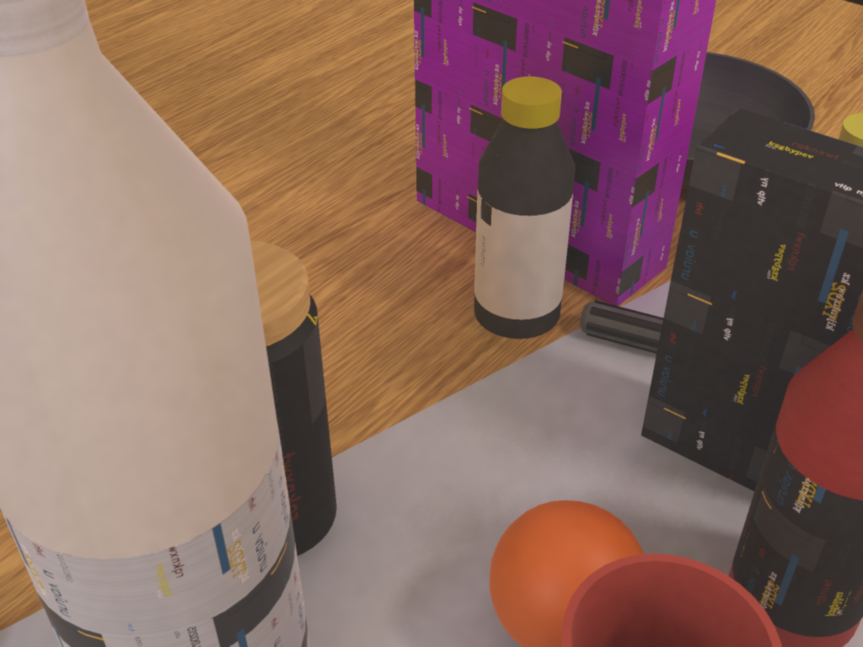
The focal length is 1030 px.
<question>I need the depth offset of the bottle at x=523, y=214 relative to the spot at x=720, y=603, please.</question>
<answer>The bottle at x=523, y=214 is 7.7 inches farther back.</answer>
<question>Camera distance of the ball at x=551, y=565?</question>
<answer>Roughly 15.8 inches from the viewpoint.</answer>
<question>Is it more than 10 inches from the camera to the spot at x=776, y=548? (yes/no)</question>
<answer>Yes</answer>
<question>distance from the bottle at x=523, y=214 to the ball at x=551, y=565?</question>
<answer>I get 8.0 inches.</answer>
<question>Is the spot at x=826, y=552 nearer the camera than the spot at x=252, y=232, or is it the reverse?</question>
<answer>The spot at x=826, y=552.</answer>
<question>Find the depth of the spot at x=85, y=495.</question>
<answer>Roughly 10.8 inches.</answer>
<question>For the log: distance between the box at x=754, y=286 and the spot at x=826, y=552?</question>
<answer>Straight line: 4.5 inches.</answer>
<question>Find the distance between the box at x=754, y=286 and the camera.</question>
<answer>Roughly 17.4 inches.</answer>
